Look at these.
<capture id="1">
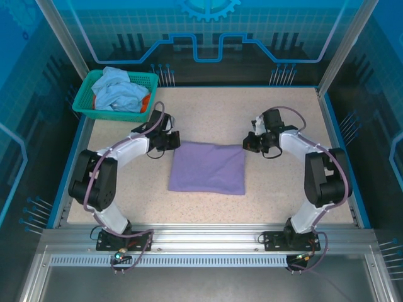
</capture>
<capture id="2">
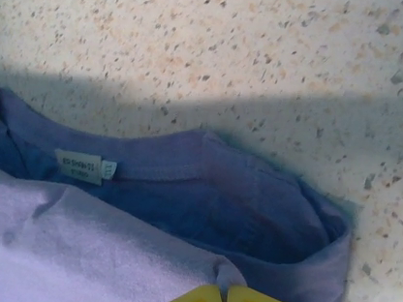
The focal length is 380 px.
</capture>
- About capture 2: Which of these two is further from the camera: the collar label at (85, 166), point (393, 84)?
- the collar label at (85, 166)
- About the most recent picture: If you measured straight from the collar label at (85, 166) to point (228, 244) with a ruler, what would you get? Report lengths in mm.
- 96 mm
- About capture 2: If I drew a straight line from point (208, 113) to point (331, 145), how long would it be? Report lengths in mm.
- 56 mm
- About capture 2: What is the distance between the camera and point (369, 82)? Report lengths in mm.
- 127 mm
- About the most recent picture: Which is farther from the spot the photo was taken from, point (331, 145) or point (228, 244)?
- point (228, 244)
